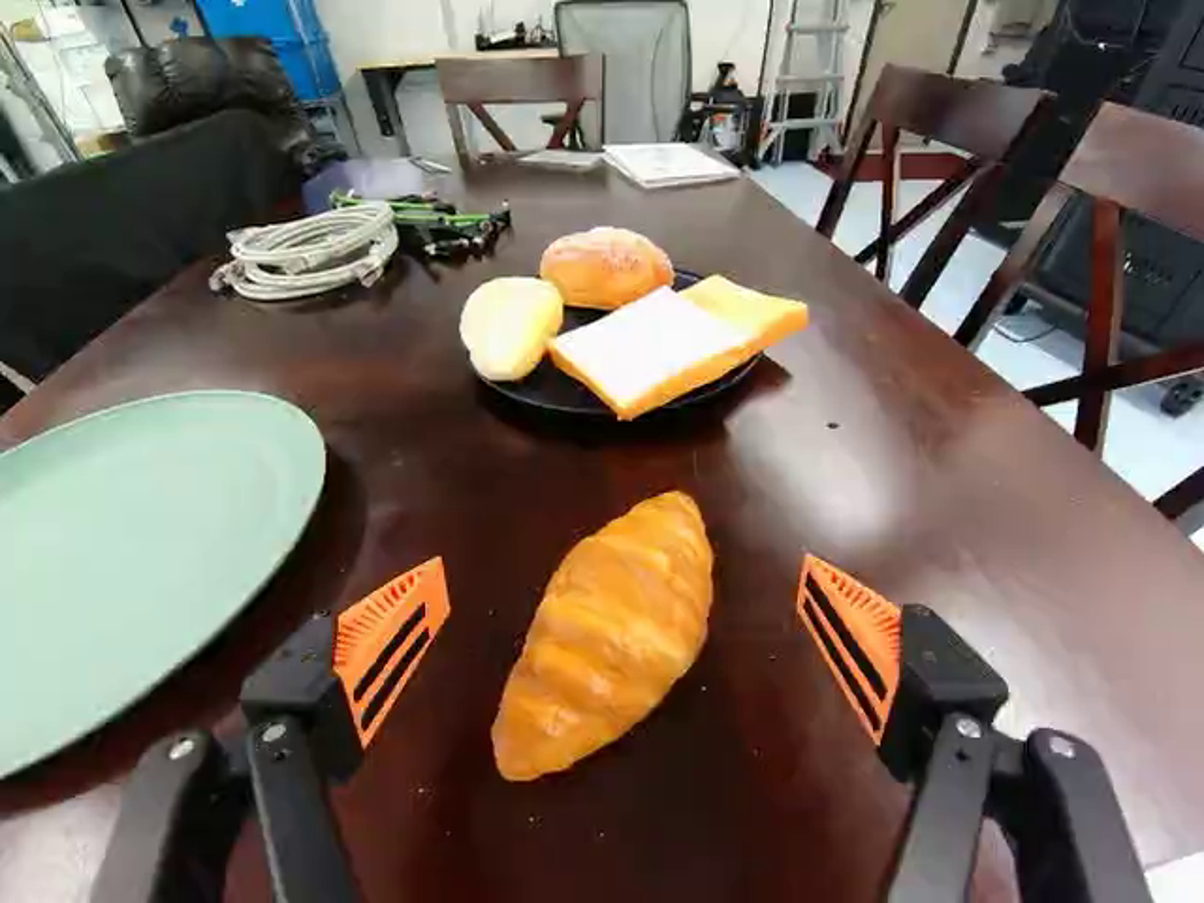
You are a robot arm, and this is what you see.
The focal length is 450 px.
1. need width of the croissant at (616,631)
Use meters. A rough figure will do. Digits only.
0.06
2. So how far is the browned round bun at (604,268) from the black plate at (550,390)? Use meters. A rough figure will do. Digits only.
0.12
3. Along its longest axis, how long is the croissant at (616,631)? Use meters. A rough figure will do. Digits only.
0.13
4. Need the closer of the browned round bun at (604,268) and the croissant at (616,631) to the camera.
croissant
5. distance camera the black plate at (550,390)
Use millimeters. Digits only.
327
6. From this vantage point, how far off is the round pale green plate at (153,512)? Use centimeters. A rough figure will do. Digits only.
25
